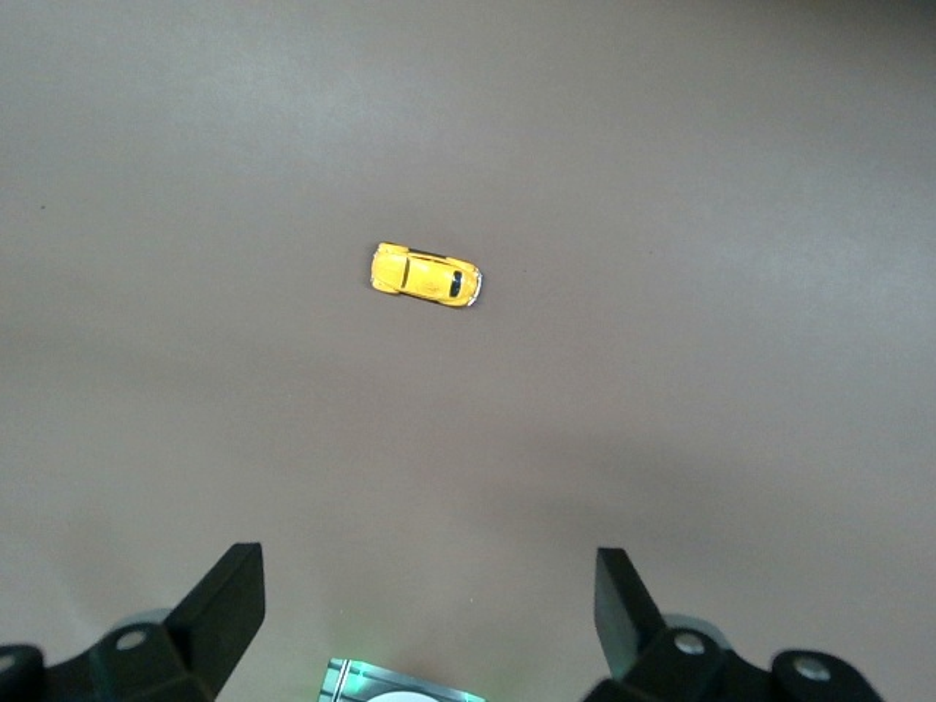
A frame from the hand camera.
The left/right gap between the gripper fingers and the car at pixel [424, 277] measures three centimetres left.
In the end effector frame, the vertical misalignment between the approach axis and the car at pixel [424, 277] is nine centimetres up.
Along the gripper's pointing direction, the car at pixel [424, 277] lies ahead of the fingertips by thirty-nine centimetres.
